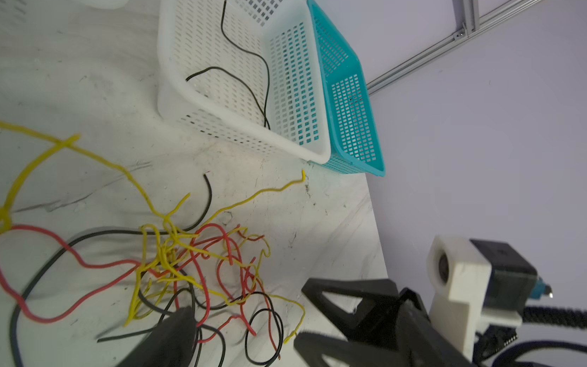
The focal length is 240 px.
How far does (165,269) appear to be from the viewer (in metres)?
0.244

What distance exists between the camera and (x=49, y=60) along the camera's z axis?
0.749ft

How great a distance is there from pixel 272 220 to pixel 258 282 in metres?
0.097

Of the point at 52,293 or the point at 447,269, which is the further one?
the point at 52,293

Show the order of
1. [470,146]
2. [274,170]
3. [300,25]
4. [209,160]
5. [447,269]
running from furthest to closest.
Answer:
[470,146] → [300,25] → [274,170] → [209,160] → [447,269]

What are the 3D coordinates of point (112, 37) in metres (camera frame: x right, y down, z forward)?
(-0.206, -0.156, 0.278)

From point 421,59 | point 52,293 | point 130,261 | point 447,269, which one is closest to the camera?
point 447,269

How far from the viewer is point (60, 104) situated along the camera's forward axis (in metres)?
0.226

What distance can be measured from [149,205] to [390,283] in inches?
9.95

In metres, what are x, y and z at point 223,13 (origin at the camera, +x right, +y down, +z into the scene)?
(-0.122, -0.277, 0.422)

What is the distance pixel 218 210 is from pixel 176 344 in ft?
0.815

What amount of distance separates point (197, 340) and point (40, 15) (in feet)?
1.100

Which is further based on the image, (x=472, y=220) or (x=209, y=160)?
(x=472, y=220)

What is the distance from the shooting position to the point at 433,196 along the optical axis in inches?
28.04

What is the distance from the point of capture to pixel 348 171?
1.953 ft

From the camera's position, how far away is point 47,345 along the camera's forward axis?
0.180 meters

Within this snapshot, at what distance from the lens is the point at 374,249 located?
0.684m

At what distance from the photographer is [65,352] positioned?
18.5 cm

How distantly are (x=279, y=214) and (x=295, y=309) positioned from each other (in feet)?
0.473

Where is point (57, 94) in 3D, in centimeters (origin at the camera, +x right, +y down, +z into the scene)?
(-21.8, -7.7, 22.6)

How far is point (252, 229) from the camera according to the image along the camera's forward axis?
14.11 inches

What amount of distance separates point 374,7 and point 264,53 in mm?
325

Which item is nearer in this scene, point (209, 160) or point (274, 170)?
point (209, 160)
